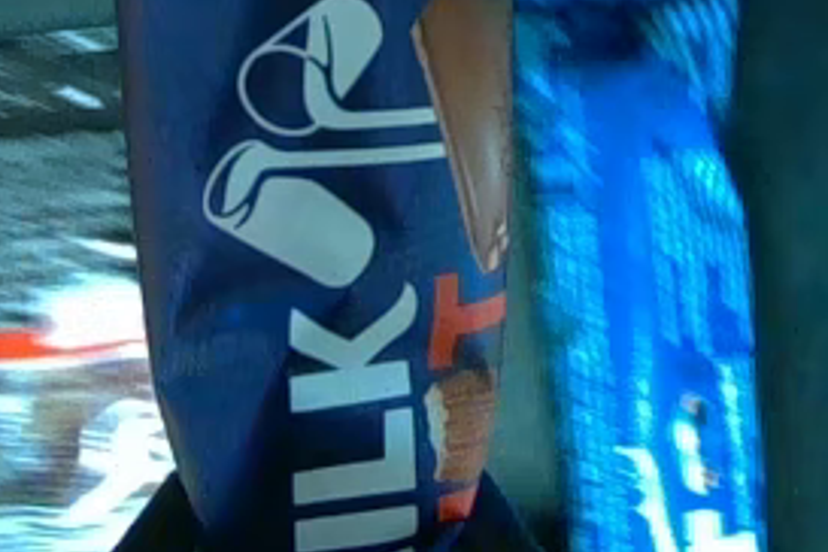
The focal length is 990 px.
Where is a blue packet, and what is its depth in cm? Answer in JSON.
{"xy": [626, 28], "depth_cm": 20.7}
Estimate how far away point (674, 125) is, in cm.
20.1
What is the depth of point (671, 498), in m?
0.202
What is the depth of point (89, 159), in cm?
22.1
